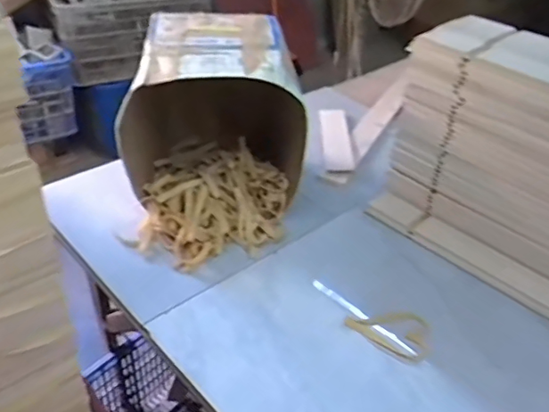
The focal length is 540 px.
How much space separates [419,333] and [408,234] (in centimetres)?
20.5

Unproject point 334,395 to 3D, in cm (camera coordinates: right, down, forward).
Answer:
(7.6, 23.9, 68.2)

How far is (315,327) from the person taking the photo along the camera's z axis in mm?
761

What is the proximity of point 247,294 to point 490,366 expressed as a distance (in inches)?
13.99

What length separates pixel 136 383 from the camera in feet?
4.41

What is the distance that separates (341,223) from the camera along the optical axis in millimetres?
965

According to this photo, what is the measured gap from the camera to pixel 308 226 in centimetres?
95.4

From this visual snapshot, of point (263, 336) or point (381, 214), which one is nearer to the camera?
point (263, 336)

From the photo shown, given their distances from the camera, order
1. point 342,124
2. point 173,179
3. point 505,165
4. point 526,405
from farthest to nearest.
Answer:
1. point 342,124
2. point 173,179
3. point 505,165
4. point 526,405

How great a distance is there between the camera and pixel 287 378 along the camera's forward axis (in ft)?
2.29

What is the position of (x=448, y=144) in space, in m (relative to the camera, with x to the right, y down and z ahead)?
(0.285, -0.100, 0.885)

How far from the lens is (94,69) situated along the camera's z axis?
2.07 metres

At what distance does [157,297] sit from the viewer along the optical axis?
2.592 ft

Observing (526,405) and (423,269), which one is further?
(423,269)

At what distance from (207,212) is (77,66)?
4.543 feet

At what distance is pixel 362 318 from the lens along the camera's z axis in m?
0.77

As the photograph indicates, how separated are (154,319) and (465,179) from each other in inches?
21.26

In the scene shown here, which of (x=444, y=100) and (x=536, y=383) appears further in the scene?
(x=444, y=100)

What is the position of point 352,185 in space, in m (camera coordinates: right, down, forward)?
(0.150, -0.040, 1.042)

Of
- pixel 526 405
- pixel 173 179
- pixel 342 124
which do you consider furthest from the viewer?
pixel 342 124

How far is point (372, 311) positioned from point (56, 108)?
5.386 ft

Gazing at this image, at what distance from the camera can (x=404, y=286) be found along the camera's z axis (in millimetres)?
838

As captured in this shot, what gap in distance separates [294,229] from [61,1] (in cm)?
154.3
